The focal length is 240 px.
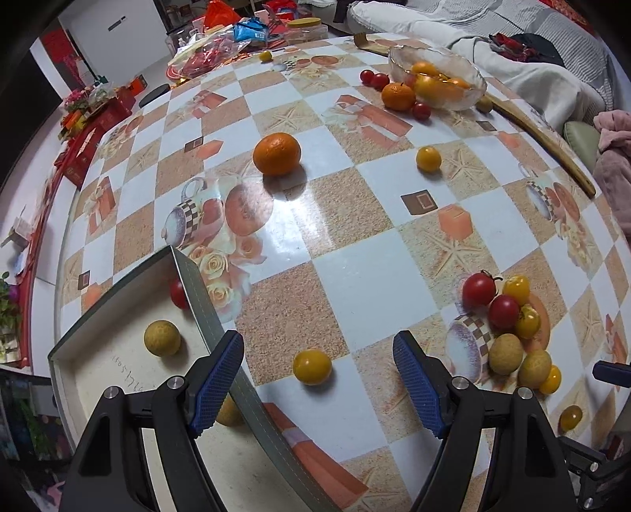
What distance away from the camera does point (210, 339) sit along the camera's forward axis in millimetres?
123

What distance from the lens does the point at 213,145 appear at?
223mm

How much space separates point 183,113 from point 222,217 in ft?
0.79

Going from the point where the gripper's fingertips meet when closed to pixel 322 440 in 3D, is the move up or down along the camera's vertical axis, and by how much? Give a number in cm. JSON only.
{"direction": "down", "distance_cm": 7.1}

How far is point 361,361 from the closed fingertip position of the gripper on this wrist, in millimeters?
35

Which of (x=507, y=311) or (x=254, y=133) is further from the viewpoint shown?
(x=254, y=133)

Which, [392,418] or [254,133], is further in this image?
[254,133]

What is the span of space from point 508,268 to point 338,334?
141 millimetres

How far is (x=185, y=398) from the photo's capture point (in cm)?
6.6

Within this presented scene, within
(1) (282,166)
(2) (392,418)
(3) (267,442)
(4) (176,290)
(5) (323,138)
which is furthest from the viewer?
(5) (323,138)

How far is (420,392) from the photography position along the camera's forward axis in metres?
0.08

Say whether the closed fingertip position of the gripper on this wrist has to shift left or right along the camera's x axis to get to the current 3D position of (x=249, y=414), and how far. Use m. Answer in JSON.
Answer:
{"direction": "left", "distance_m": 0.035}

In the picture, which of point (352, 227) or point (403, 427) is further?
point (352, 227)

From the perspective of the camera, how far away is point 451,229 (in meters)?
0.16

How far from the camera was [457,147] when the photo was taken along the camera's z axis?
0.625ft

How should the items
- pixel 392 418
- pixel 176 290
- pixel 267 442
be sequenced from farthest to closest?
pixel 176 290 > pixel 392 418 > pixel 267 442

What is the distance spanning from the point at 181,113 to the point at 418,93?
0.33 metres

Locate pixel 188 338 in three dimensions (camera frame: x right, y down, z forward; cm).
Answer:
(-9.1, 4.9, 14.9)

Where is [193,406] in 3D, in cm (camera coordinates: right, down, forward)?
(-4.1, 4.5, 6.3)

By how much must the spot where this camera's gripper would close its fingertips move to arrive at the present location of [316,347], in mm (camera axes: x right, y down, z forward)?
(-1, 13, 14)

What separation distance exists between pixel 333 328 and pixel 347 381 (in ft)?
0.11

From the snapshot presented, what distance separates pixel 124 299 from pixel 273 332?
0.12m

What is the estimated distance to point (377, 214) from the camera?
0.564ft

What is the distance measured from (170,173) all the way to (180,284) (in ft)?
0.50

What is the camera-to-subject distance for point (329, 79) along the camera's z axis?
0.25m

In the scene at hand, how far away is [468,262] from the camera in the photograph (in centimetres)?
15.2

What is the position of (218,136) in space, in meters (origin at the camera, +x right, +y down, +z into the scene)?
(-0.112, -0.150, 0.228)
